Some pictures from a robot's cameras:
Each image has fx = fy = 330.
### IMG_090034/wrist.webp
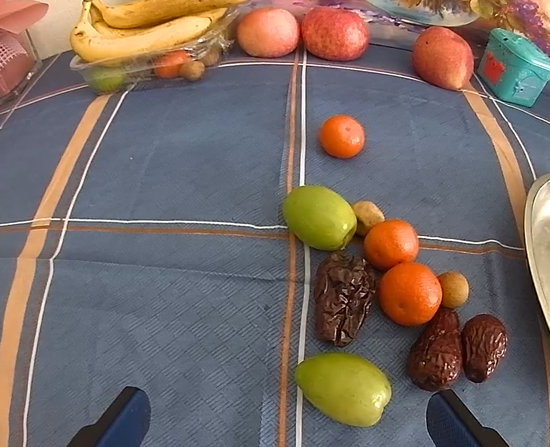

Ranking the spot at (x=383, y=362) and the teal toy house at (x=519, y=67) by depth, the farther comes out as the teal toy house at (x=519, y=67).
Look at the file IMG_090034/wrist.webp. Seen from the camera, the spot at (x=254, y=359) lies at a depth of 18.1 centimetres.
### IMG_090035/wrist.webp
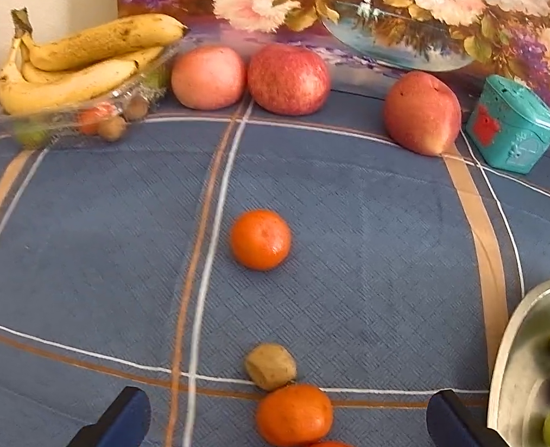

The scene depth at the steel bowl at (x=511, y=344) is 14.7 centimetres.
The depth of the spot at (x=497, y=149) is 28.0 centimetres.
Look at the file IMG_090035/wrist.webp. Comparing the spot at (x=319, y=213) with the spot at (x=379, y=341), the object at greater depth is the spot at (x=319, y=213).
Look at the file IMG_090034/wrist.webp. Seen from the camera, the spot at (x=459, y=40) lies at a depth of 29.5 centimetres.
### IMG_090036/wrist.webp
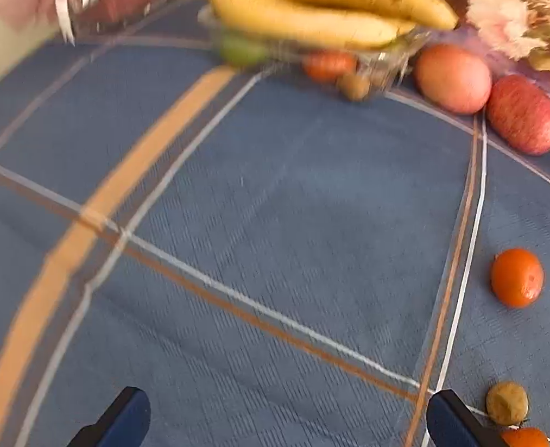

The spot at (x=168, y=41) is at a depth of 32.3 centimetres.
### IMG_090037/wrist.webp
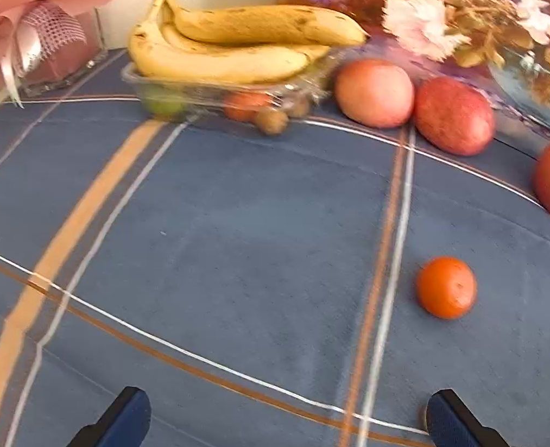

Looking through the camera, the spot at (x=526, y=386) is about 14.3 centimetres away.
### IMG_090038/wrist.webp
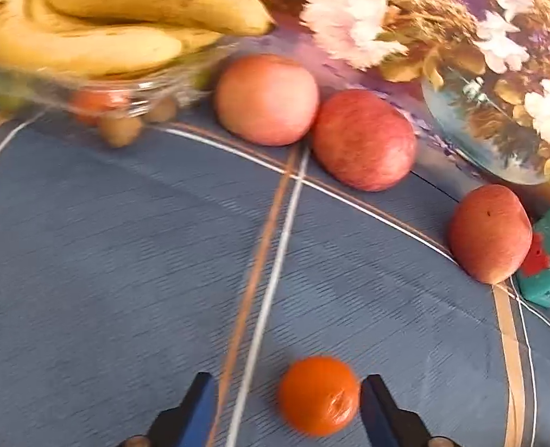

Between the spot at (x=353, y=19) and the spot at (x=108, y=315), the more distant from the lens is the spot at (x=353, y=19).
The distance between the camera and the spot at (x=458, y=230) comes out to 23.0 centimetres.
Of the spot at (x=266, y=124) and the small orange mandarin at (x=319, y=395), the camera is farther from the spot at (x=266, y=124).
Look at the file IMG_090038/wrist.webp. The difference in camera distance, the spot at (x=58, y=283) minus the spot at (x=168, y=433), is 5.8 centimetres.
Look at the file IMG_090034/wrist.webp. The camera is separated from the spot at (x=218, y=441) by 15.5 centimetres.
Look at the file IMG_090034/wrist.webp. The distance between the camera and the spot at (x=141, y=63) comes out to 31.0 centimetres.
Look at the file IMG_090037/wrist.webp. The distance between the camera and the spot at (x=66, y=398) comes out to 14.3 centimetres.
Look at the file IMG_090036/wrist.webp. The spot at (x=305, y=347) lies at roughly 15.2 centimetres from the camera.
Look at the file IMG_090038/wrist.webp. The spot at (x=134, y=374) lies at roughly 11.9 centimetres from the camera.
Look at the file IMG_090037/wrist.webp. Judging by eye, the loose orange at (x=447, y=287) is 16.0 centimetres from the camera.
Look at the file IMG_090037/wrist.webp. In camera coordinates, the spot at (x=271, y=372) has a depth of 15.7 centimetres.
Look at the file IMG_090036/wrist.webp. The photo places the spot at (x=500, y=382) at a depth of 13.2 centimetres.
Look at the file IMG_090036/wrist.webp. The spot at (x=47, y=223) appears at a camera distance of 19.1 centimetres.
